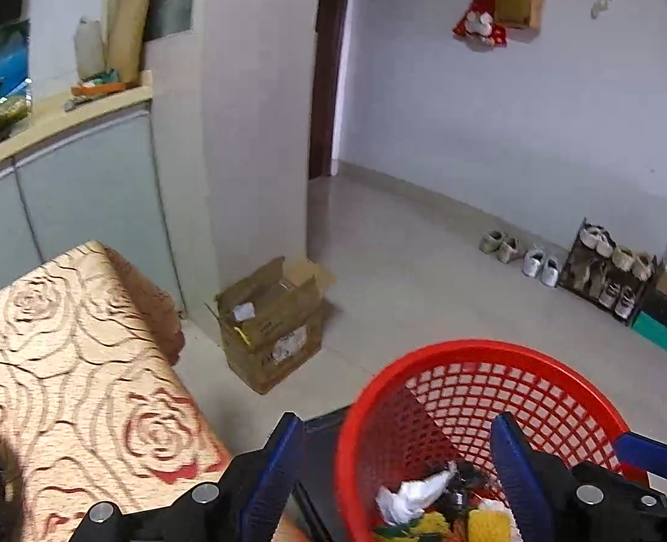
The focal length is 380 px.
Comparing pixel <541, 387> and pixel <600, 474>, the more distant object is pixel <541, 387>.
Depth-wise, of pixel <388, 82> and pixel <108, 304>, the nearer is pixel <108, 304>.
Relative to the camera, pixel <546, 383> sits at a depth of 0.242 meters.
